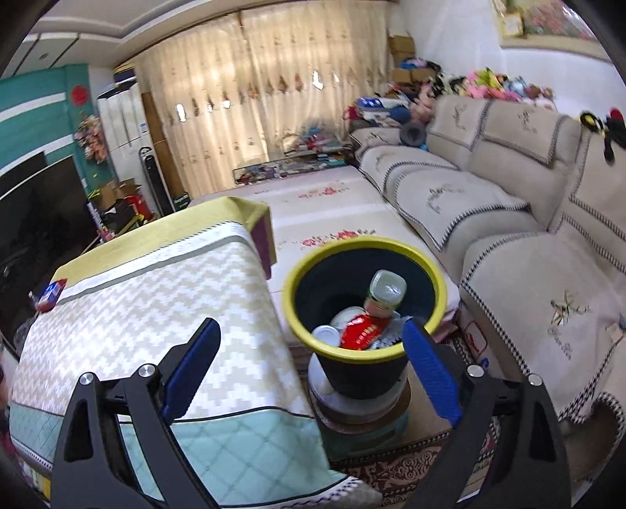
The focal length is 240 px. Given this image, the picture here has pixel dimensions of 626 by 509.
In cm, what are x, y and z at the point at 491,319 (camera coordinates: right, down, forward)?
(56.8, 19.8, 58.0)

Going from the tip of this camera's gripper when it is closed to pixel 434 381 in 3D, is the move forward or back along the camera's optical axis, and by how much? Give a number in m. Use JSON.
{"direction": "back", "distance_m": 0.056}

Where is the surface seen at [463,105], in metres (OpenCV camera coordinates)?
(1.136, -1.125, 1.250)

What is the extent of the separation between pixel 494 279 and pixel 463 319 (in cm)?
31.0

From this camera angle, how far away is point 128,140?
1.838m

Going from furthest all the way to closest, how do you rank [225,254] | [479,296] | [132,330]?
[479,296] → [225,254] → [132,330]

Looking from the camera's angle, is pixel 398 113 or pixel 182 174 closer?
pixel 398 113

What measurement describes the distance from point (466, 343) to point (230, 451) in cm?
103.1

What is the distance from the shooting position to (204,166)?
2.643m

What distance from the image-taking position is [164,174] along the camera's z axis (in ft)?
7.726

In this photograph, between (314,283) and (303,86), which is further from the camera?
(303,86)

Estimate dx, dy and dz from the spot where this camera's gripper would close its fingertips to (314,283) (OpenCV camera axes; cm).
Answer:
(0.5, 0.9, 27.9)

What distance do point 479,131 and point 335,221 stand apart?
120.8cm

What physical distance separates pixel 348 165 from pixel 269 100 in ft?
4.026

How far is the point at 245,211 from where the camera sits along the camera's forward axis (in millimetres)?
559

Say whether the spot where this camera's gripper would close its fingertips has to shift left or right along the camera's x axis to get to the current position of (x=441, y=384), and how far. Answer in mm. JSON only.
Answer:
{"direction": "right", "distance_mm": 45}

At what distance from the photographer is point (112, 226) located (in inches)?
64.32

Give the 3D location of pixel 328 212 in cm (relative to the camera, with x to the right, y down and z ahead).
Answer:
(11.6, -29.8, 161.8)

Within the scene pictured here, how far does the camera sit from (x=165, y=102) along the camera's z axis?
2072mm

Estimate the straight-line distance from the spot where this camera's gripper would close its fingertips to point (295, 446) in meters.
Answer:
0.117

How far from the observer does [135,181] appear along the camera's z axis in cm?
204.7

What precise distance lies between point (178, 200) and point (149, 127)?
100.4 cm

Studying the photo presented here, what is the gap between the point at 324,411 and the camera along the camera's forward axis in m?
0.457

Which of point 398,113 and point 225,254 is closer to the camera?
point 225,254

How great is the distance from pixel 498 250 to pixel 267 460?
0.838 m

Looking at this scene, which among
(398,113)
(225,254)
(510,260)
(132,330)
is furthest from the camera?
(398,113)

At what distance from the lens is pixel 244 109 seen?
7.844 ft
